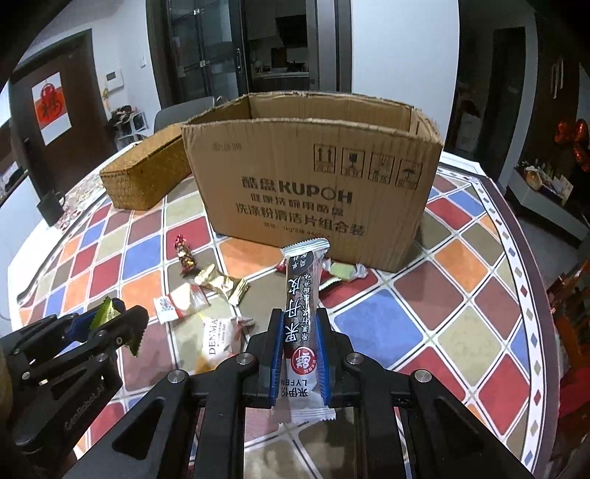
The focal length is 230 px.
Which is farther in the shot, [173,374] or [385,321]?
[385,321]

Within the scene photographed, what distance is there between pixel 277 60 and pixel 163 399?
13.100ft

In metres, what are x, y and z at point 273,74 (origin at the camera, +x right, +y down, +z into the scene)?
(-0.374, -2.629, 2.563)

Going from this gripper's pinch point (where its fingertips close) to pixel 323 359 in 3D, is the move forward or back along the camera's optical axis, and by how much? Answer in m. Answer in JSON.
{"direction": "back", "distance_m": 0.053}

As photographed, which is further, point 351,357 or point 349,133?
point 349,133

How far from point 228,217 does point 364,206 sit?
6.00 inches

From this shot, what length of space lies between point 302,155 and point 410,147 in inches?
3.14

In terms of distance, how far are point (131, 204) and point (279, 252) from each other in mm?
326

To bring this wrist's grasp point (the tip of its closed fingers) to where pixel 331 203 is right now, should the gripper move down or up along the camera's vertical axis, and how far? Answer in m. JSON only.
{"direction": "up", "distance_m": 0.079}

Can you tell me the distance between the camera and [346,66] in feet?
2.98

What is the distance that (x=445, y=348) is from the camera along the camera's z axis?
169mm

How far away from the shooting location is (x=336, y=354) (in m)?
0.08

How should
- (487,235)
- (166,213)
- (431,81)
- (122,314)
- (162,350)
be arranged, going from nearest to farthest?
(122,314) < (162,350) < (487,235) < (166,213) < (431,81)

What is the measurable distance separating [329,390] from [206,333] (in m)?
0.13

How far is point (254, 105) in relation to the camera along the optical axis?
268 mm

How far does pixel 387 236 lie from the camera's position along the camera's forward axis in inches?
7.62

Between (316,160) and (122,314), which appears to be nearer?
(122,314)

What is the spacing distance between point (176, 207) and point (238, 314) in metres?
0.24

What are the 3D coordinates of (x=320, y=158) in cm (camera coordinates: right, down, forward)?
(1.6, -7.1, 15.9)

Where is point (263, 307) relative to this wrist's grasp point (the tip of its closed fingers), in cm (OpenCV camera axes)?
(-3.4, 1.5, 8.4)

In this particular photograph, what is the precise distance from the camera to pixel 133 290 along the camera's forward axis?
0.23 metres

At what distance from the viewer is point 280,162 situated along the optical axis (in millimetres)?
173

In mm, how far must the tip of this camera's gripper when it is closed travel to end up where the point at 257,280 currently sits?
114

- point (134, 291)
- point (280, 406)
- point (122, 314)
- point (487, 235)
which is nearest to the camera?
point (280, 406)

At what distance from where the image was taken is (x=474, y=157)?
2.26 meters

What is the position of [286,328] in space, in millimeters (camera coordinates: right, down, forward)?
(-6, 36, 106)

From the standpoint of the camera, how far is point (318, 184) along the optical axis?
177mm
